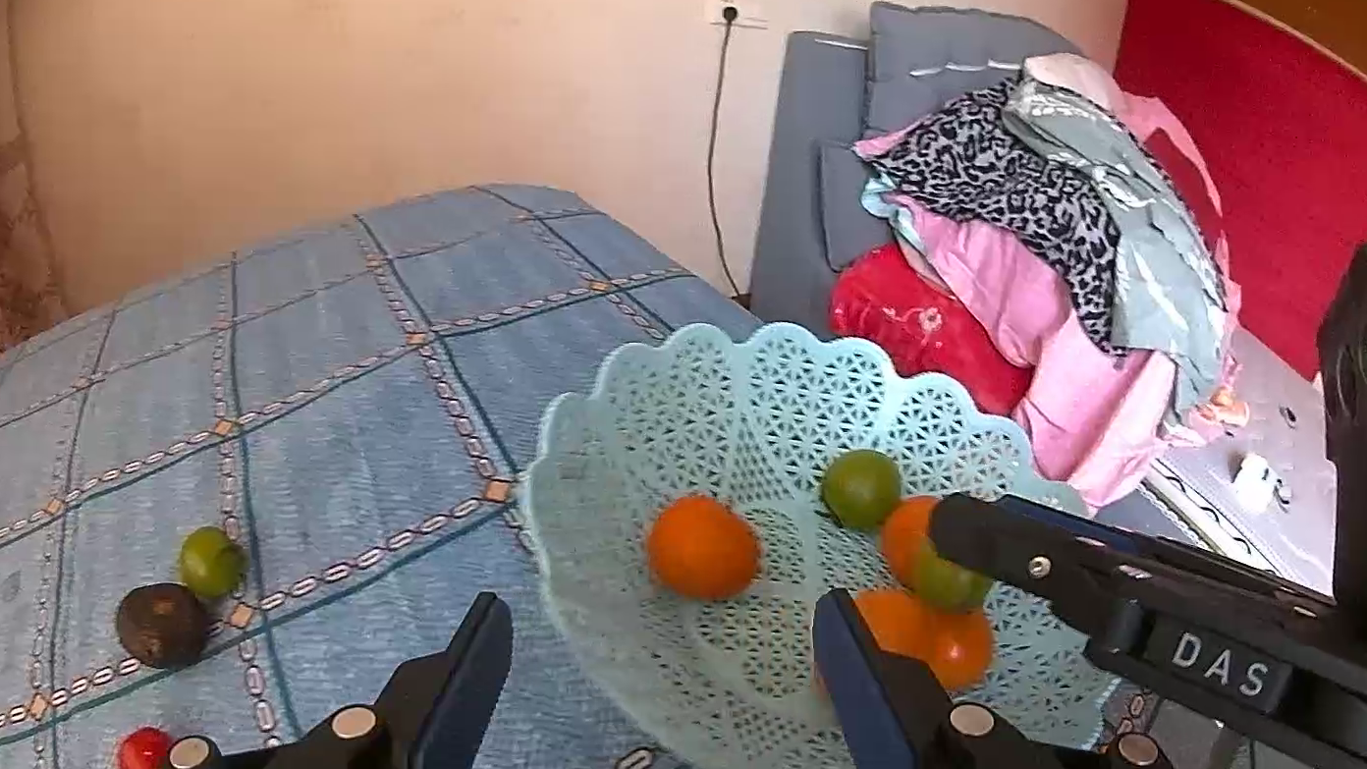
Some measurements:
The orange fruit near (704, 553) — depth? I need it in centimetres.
It's 19.2 centimetres away.
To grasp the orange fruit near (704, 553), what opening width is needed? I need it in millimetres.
Just about 38 millimetres.
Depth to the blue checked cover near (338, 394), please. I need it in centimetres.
Approximately 29.3 centimetres.
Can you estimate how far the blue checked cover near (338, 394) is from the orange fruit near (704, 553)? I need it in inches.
Close to 8.8 inches.
